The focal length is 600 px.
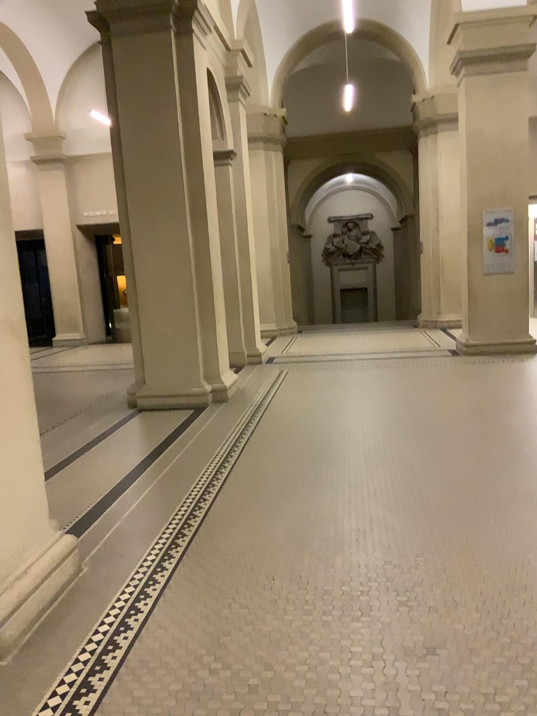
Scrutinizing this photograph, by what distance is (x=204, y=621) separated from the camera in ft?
8.13

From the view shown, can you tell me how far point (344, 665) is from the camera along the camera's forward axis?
7.08ft

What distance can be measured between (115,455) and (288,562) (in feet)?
7.43

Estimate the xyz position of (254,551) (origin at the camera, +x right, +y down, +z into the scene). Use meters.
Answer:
(-0.07, 1.03, 3.06)

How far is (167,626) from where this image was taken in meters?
2.46

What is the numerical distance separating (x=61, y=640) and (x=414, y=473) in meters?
2.46

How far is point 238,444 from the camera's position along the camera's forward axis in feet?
15.9

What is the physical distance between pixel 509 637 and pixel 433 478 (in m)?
1.67

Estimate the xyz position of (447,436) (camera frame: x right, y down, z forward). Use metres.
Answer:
(1.43, 0.68, 4.73)

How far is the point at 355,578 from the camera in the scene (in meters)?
2.73

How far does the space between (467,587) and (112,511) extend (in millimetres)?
2107

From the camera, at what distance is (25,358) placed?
108 inches

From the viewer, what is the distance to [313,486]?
12.8ft

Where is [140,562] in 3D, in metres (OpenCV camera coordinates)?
(-0.65, 1.07, 3.02)

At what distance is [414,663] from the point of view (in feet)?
7.06

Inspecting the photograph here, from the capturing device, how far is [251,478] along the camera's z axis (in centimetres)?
412

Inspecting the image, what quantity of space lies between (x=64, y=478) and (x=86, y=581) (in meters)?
1.57
